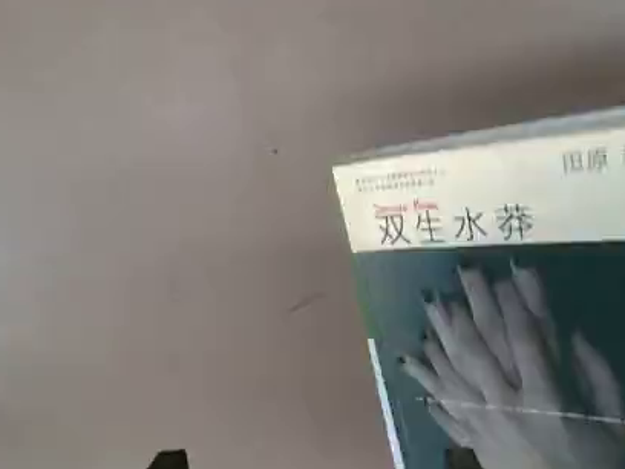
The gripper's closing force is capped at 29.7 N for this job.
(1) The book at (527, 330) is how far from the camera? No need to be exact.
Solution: 30 centimetres
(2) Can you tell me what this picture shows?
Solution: A book with Chinese characters and a photo of hands on its cover lies on a plain brownish surface, partly cut off by the right edge of the picture.
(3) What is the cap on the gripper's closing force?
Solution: 29.7 N
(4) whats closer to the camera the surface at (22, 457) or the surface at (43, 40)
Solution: the surface at (43, 40)
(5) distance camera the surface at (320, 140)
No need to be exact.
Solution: 39 centimetres
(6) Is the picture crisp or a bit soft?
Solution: A bit soft and blurry
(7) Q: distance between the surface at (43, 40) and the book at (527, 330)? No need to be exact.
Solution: 44 centimetres
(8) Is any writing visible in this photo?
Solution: Yes, there is writing
